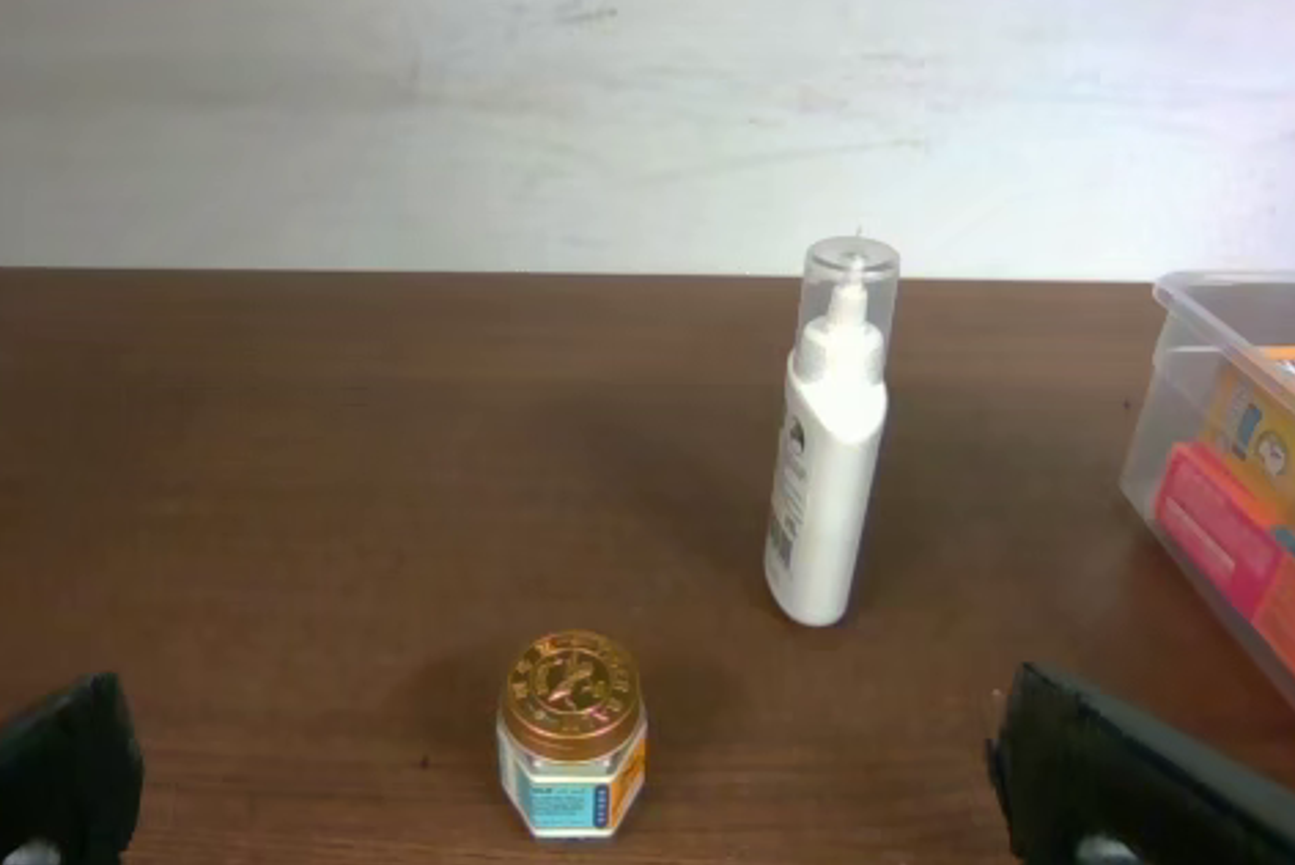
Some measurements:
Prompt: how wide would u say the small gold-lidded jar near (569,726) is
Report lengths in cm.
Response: 4.3

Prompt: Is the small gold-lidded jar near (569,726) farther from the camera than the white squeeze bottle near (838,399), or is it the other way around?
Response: white squeeze bottle

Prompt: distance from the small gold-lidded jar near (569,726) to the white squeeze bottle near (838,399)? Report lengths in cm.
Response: 13.6

